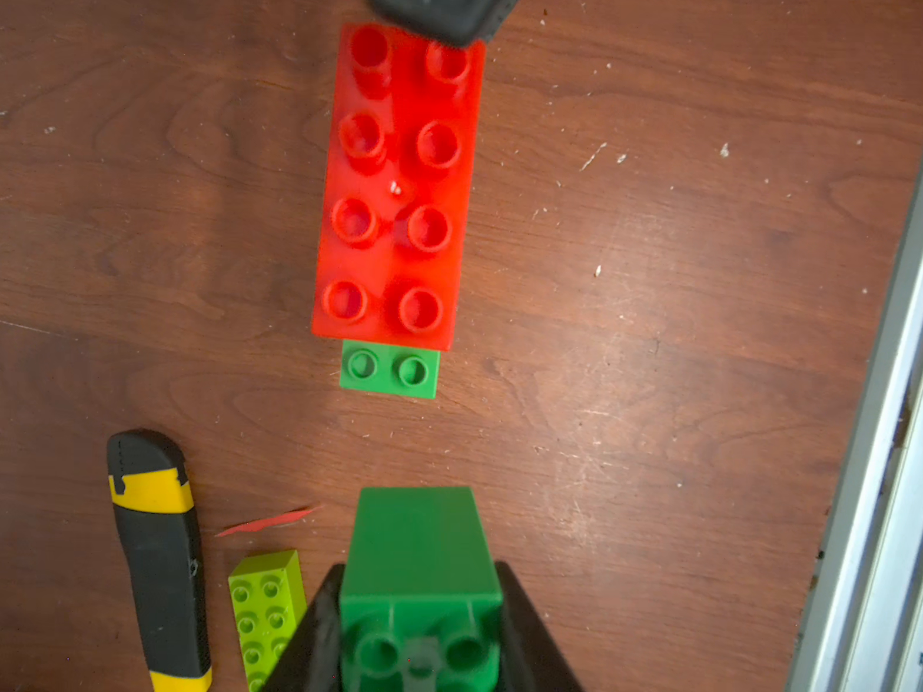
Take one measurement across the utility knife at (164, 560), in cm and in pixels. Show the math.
Real size ≈ 4.0 cm
Edge pixels: (128, 568), (201, 554)
Size in pixels = √((201 - 128)² + (568 - 554)²) = 74 px
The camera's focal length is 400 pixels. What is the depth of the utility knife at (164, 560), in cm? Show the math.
Depth = focal length × real size / size in pixels = 400 × 4.0 / 74 = 21.6 cm
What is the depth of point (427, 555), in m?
0.089
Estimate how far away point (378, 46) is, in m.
0.089
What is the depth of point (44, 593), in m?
0.238
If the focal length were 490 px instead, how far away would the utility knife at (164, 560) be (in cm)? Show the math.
Depth = focal length × real size / size in pixels = 490 × 4.0 / 74 = 26.5 cm
